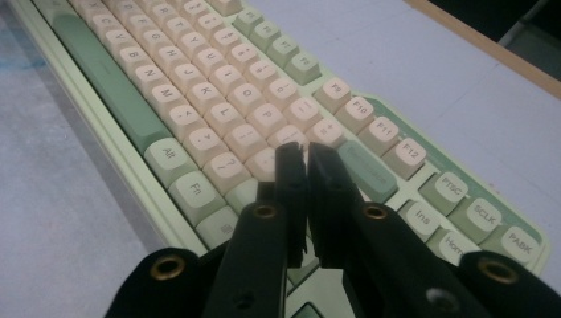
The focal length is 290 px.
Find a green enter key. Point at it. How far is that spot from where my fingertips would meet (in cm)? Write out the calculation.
Where the fingertips would meet: at (302, 175), depth ≈ 11.2 cm
Green enter key: at (367, 170), depth ≈ 14.8 cm
Ahead = object depth - fingertip depth = 14.8 - 11.2 = 3.6 cm
Right of the fingertips ≈ 3.6 cm
Down from the fingertips ≈ -0.1 cm
Distance = √(ahead² + right² + down²) = √(3.6² + 3.6² + (-0.1)²) = 5.1 cm
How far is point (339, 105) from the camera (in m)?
0.17
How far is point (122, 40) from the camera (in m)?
0.17
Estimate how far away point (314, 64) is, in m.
0.18
